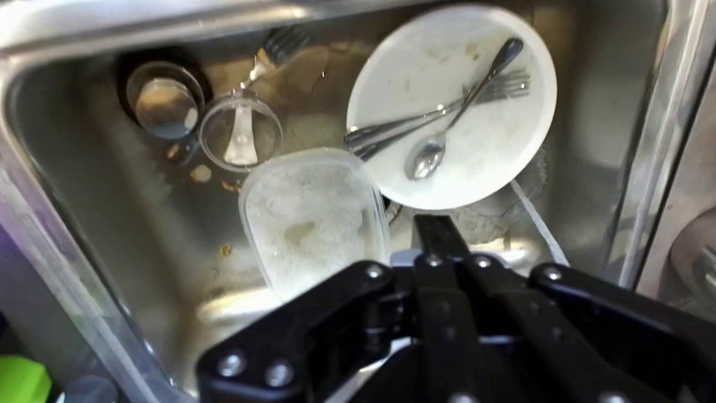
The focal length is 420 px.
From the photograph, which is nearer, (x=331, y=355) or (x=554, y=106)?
(x=331, y=355)

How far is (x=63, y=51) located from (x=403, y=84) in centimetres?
28.5

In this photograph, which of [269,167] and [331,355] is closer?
[331,355]

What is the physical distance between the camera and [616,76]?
14.80 inches

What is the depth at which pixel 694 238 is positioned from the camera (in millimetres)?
409

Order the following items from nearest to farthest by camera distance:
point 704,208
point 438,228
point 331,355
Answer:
point 331,355
point 438,228
point 704,208

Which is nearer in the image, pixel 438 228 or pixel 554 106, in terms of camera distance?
pixel 438 228

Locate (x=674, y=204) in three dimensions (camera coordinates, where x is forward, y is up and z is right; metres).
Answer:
(0.398, -0.003, 0.296)

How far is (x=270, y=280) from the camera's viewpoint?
0.50 m

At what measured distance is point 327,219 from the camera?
0.47 meters

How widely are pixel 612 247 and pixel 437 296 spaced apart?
0.41m

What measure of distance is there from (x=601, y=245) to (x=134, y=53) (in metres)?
0.49

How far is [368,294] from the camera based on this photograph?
0.11m

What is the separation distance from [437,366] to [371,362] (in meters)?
0.05

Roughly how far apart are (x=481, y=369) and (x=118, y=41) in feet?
0.94

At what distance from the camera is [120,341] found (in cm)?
40.7

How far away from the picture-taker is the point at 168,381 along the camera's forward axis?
0.45 m

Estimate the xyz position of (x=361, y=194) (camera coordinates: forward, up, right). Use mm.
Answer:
(457, 8, 4)

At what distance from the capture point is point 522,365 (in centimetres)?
8.9

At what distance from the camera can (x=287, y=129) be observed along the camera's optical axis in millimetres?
454

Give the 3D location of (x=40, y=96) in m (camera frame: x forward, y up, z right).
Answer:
(0.314, 0.077, -0.234)

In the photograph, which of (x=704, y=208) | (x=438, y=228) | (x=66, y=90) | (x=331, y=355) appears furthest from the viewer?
(x=704, y=208)

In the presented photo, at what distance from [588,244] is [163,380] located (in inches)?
18.77
